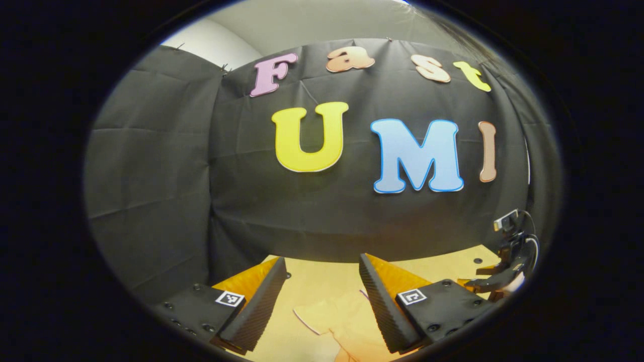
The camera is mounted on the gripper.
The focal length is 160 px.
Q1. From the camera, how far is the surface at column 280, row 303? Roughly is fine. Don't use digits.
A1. ten inches

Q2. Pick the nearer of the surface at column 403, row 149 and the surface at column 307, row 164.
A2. the surface at column 403, row 149

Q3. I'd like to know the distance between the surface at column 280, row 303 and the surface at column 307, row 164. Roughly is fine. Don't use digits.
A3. seventeen inches

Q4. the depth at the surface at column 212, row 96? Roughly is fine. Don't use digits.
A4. nineteen inches

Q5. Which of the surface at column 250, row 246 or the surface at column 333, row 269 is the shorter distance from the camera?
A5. the surface at column 333, row 269

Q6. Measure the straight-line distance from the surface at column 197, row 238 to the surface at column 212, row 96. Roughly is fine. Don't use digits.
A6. twenty-seven inches

